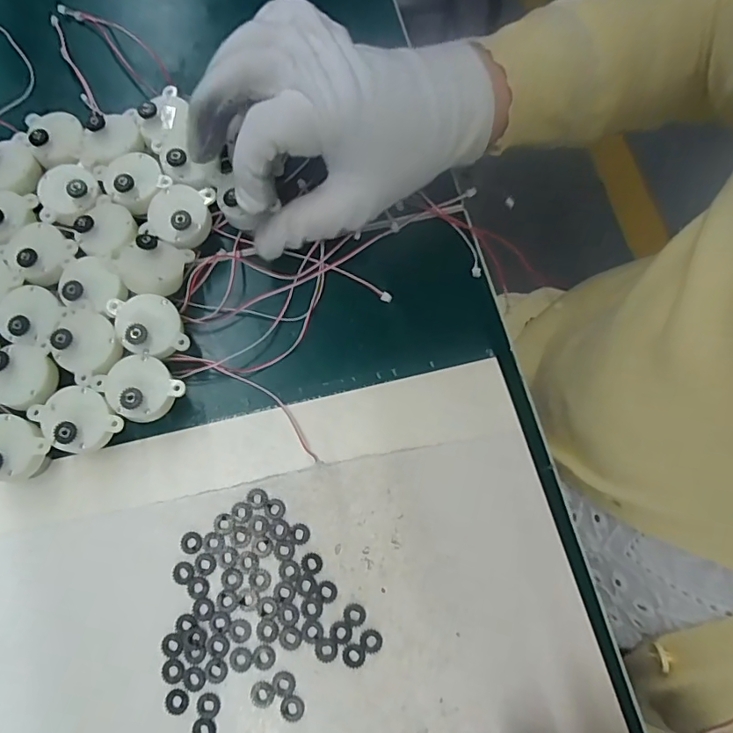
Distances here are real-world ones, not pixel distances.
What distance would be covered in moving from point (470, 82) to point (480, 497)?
0.211 metres

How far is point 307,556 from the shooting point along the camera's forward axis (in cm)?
23.5

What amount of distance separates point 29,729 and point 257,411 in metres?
0.179

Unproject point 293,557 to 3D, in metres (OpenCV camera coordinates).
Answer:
(-0.037, 0.095, 0.235)

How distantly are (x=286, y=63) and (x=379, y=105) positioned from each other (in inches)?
1.81

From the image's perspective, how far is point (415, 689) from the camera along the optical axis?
0.219 m

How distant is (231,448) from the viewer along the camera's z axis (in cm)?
25.2

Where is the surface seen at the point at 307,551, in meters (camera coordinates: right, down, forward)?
(-0.030, 0.092, 0.237)

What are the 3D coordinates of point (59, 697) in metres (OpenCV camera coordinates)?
(-0.141, 0.153, 0.202)

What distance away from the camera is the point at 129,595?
221 millimetres

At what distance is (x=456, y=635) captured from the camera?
0.227 meters

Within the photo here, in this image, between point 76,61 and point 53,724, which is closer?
point 53,724

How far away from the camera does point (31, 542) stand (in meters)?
0.226

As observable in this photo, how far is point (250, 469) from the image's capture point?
248 millimetres

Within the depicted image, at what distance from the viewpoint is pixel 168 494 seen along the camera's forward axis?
24.1cm

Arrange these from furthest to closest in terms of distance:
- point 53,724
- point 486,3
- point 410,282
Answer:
point 486,3, point 410,282, point 53,724

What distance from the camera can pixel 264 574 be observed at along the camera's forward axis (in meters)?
0.231

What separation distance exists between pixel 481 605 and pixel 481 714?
0.149ft

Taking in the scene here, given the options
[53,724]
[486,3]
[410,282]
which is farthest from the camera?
[486,3]

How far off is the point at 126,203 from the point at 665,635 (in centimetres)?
34.2

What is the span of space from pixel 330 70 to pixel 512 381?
0.176 m

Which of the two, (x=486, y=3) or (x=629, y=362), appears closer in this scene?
(x=629, y=362)
